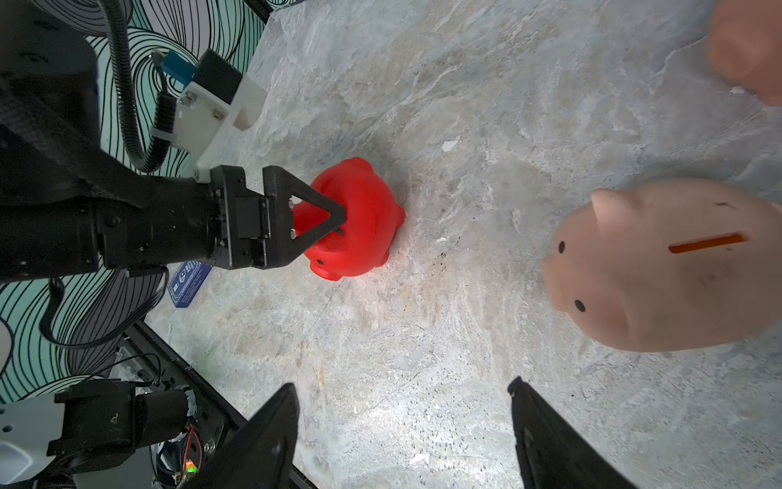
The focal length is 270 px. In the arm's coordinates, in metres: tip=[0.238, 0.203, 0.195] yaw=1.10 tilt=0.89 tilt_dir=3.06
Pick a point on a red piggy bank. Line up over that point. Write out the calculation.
Red piggy bank: at (359, 220)
Going straight down, the gripper lands at: (488, 366)
Offset right in the picture ≈ -0.097 m
Offset up in the picture ≈ 0.125 m
Picture right, in the arm's axes = (cos(yaw), sin(yaw)) = (cos(1.10), sin(1.10)) = (0.454, 0.891)
Picture up, in the arm's axes = (-sin(yaw), cos(yaw)) = (-0.891, 0.454)
Move = offset right * picture right + offset up * picture up = -0.097 * (0.454, 0.891) + 0.125 * (-0.891, 0.454) = (-0.155, -0.030) m
Goal = tip + move = (0.238, 0.203) + (-0.155, -0.030) = (0.083, 0.173) m
Distance to move = sqrt((-0.155)^2 + (-0.030)^2) = 0.158 m
Lined up to begin with (within 0.02 m)? 0.158 >= 0.02, so no
